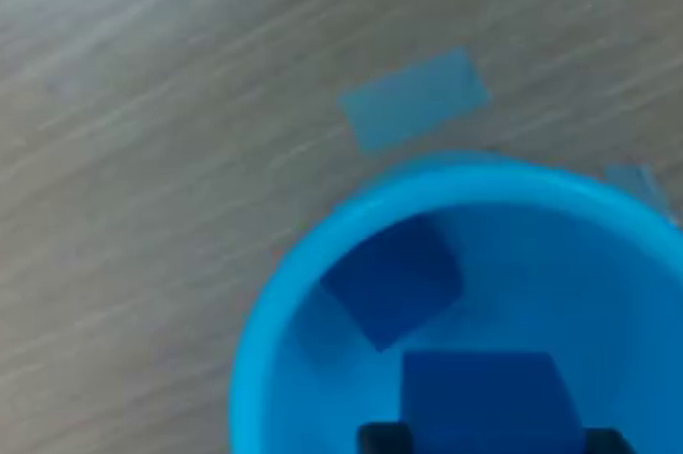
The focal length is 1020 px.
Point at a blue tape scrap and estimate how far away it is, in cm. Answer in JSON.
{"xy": [404, 105], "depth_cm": 26.0}
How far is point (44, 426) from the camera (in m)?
0.281
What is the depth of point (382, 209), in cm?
19.2
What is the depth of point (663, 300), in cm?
21.6
